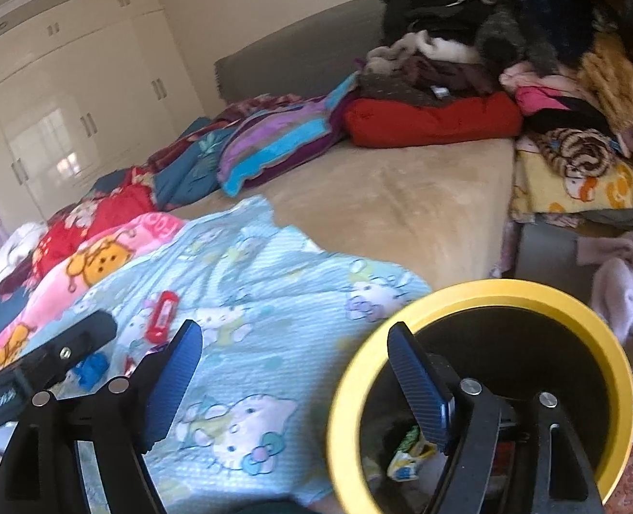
Is the light blue cartoon blanket located at x=278, y=271 less than 970 mm from the camera?
yes
How far does the beige sheet located at x=394, y=204 lie from the point of view of this shot (millimeters)?
Estimated at 516 mm.
Q: distance between the light blue cartoon blanket located at x=278, y=271 and the beige sheet located at x=394, y=204 (millimeters)?
It comes to 246 mm.
Can you estimate how far the red tube-like wrapper located at x=162, y=312 is from the point at x=283, y=237 (millimeters)?
roughly 221 mm
Compare the depth of the point at x=494, y=215 and the red tube-like wrapper located at x=162, y=312; which is closer to the camera?
The red tube-like wrapper located at x=162, y=312 is the nearer one.
For this image, determine the depth of the point at x=168, y=115. Give it in millimeters.
Estimated at 2517 mm.
I need to know: is the point at x=136, y=85 nearer the camera than the point at x=144, y=405 is?
no
Figure out whether the point at x=283, y=237 or the point at x=92, y=273 is nearer the camera.
Closer: the point at x=283, y=237
